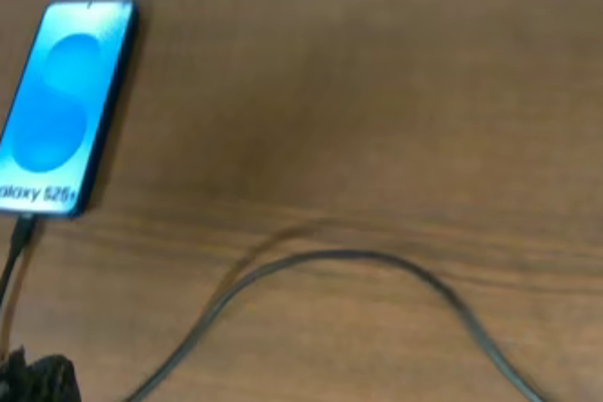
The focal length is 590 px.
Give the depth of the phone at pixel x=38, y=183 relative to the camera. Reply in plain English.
In camera coordinates, the phone at pixel x=38, y=183 has a depth of 37.6 cm.
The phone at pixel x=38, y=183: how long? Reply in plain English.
The longest measurement of the phone at pixel x=38, y=183 is around 15.7 cm.
